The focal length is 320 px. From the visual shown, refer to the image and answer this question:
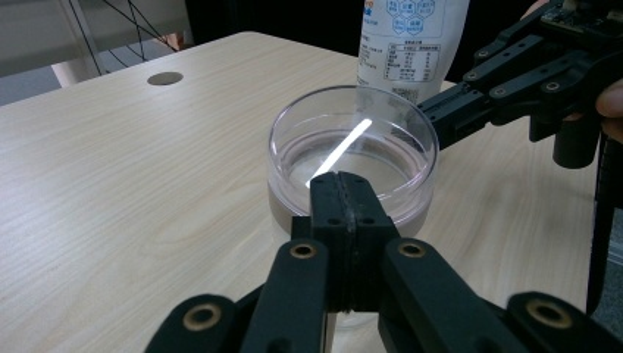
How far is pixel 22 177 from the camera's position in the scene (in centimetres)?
28.5

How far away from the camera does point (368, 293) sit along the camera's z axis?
0.267ft

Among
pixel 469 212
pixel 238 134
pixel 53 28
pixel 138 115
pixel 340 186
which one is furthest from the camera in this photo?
pixel 53 28

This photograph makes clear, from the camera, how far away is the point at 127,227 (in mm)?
244

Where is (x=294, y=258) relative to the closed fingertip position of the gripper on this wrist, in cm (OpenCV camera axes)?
(-1.3, 1.1, -4.3)

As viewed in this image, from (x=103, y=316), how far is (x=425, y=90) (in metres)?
0.270

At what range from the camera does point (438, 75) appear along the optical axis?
0.246 m

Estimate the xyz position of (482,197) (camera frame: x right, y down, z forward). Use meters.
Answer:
(0.150, 0.019, 0.279)

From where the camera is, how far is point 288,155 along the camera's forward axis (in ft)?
0.486

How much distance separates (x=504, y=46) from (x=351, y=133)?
0.399 feet

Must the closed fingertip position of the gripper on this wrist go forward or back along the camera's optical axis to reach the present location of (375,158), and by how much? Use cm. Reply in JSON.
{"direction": "forward", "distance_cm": 4.1}

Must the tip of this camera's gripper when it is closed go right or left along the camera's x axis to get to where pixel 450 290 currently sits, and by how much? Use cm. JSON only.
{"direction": "right", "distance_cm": 1.6}

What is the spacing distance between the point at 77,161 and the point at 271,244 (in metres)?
0.219

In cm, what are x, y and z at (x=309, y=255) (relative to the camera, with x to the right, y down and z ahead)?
(-0.1, 1.8, 7.2)

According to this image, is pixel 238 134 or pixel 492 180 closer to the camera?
pixel 492 180

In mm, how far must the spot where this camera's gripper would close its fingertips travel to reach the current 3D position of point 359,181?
10

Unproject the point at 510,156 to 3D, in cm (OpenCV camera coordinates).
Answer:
(20.5, -2.1, 32.7)

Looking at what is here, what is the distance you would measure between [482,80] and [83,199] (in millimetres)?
314

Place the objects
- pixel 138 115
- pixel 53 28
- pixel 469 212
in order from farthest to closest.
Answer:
pixel 53 28 → pixel 138 115 → pixel 469 212

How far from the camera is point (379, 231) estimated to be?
0.261ft

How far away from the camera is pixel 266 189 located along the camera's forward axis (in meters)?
0.282

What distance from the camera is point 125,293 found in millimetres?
202

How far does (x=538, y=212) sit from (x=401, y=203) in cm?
22.0

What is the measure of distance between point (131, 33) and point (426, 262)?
1771 mm

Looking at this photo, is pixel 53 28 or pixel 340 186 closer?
pixel 340 186

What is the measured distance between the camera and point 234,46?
568 mm
